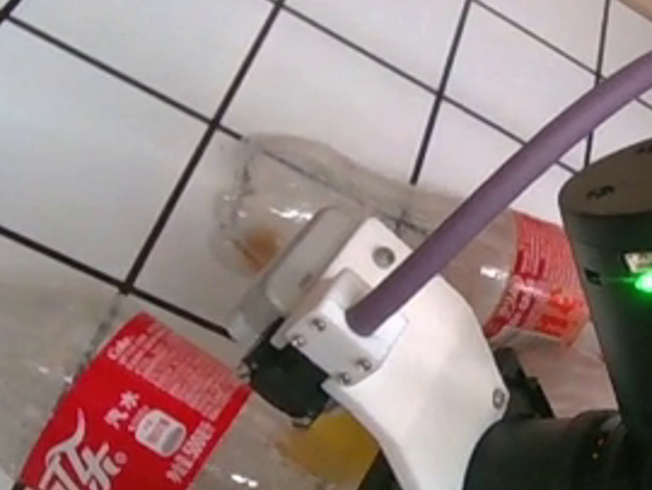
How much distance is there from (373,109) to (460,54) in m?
0.088

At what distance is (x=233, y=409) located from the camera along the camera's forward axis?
0.310 meters

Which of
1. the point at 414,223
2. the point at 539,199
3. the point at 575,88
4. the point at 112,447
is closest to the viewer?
the point at 112,447

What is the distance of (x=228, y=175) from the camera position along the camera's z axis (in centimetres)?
44.5

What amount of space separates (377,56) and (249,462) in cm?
28.0

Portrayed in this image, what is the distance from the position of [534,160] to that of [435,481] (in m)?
0.087

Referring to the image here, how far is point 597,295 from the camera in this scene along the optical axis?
20.1 cm

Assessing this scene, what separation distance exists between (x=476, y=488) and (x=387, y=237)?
6.7 cm

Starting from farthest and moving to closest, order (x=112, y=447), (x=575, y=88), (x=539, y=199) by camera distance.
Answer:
(x=575, y=88) → (x=539, y=199) → (x=112, y=447)

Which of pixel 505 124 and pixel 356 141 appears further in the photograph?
pixel 505 124

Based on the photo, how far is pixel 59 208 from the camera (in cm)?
40.2

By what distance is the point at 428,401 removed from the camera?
23.8 centimetres

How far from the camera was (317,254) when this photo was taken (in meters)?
0.240

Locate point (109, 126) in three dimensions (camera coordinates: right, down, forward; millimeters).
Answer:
(-91, -51, 434)

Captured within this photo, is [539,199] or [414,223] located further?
[539,199]

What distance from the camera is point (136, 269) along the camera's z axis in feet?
1.314

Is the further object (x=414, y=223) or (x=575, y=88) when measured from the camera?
(x=575, y=88)

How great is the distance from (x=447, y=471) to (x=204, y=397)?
9.6 centimetres

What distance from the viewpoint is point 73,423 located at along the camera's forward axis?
0.300 meters

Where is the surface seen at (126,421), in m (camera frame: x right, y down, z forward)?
(-0.058, 0.052, 0.299)

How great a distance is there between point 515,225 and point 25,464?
0.213m

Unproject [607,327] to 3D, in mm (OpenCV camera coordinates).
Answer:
(61, 18, 202)

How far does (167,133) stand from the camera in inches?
17.49
